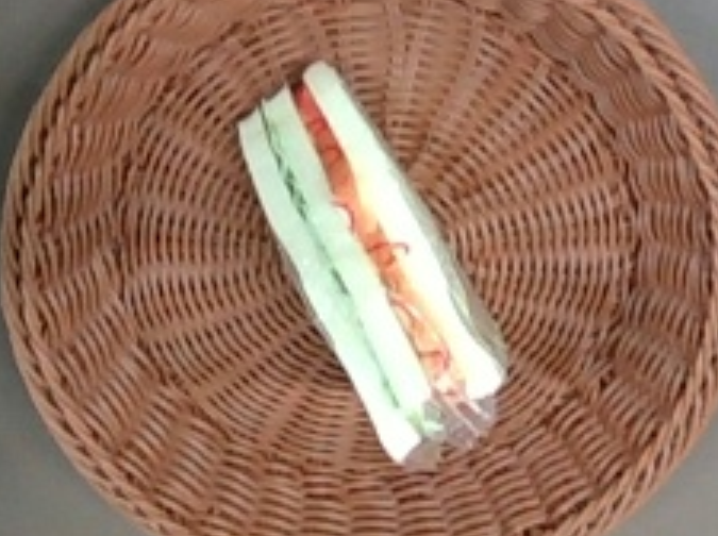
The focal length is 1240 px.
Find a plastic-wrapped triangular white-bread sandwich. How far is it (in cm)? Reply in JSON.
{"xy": [419, 346], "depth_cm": 42.7}
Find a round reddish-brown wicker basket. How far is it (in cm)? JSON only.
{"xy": [553, 129], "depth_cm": 50.6}
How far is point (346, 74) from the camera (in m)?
0.498
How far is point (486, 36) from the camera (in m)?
0.496
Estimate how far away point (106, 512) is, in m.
0.573
